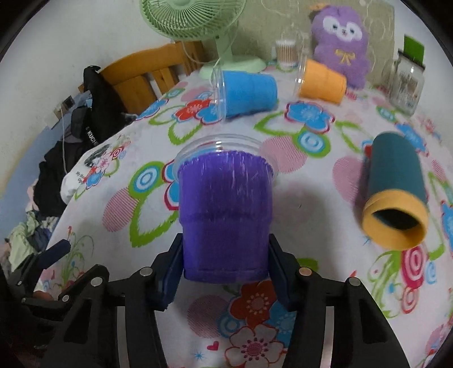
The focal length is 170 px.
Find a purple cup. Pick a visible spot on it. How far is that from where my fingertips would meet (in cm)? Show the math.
Where the fingertips would meet: pixel (226, 241), depth ≈ 12.9 cm
Purple cup: pixel (225, 215), depth ≈ 8.9 cm
Forward = object depth - fingertip depth = 8.9 - 12.9 = -4.0 cm
Right of the fingertips ≈ -0.1 cm
Down from the fingertips ≈ -2.5 cm
Distance = √(forward² + right² + down²) = √((-4.0)² + (-0.1)² + (-2.5)²) = 4.7 cm
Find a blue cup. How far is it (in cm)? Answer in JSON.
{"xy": [246, 92], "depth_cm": 18.9}
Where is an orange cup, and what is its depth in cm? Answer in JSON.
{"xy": [323, 82], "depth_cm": 19.0}
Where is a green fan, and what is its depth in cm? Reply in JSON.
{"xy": [229, 54], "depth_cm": 32.7}
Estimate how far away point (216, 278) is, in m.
0.08
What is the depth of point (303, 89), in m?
0.22
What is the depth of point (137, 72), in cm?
52.0
